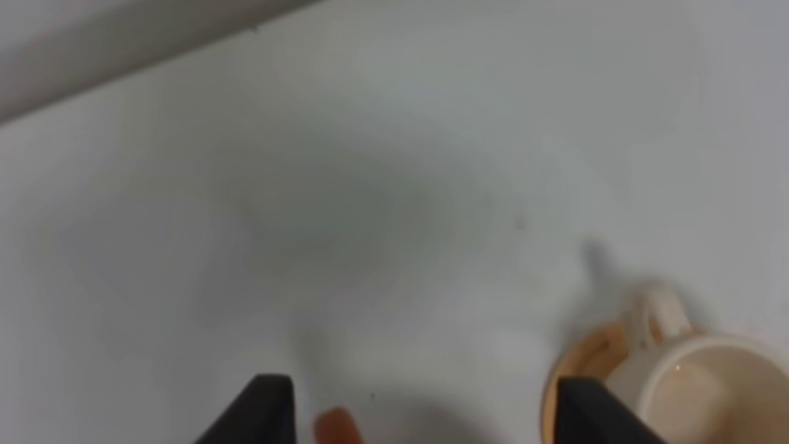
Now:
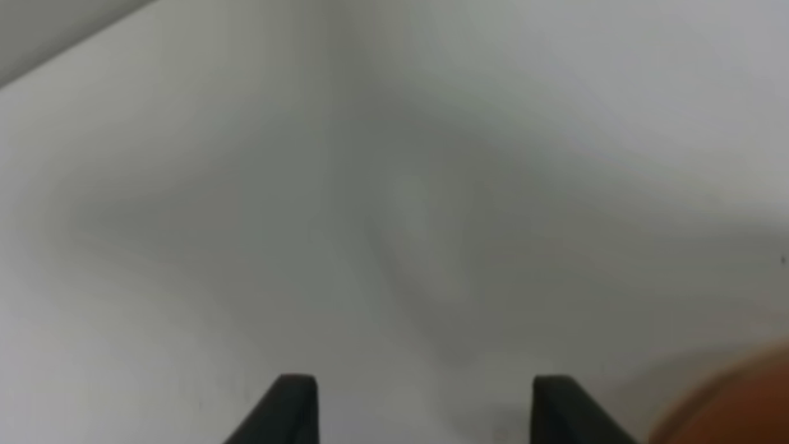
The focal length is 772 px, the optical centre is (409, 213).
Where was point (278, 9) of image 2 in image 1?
[30, 184]
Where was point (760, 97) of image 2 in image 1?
[396, 286]
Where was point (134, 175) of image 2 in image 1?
out of view
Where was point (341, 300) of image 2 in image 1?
[47, 431]
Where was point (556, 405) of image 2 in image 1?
on the gripper
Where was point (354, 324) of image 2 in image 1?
out of view
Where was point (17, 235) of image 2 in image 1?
out of view
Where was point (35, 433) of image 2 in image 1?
out of view
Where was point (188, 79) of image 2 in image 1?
out of view
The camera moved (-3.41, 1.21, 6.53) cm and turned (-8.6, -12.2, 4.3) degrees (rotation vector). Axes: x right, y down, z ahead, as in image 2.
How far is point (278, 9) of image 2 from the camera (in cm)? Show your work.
Match in image 1: (30, 184)
Lens distortion: small
Without the rotation = (30, 184) rotated by (8.6, 12.2, -4.3) degrees = (208, 94)
Parallax in y = 94 - 9 = 85 px
Pixels from centre = 94 - 213 = -119 px
Depth = (focal length × move down - pixels from centre × move ahead) / parallax = (772 × 1.21 - (-119) × 6.53) / 85 = (934.12 - (-777.07)) / 85 = 1711.19 / 85 = 20.1 cm
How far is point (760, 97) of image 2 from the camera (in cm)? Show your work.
Match in image 1: (396, 286)
Lens distortion: small
Without the rotation = (396, 286) rotated by (8.6, 12.2, -4.3) degrees = (564, 164)
Parallax in x = 564 - 760 = -196 px
Pixels from centre = 564 - 409 = 155 px
Depth = (focal length × move right - pixels from centre × move ahead) / parallax = (772 × (-3.41) - 155 × 6.53) / (-196) = (-2632.52 - 1012.15) / (-196) = -3644.67 / (-196) = 18.6 cm
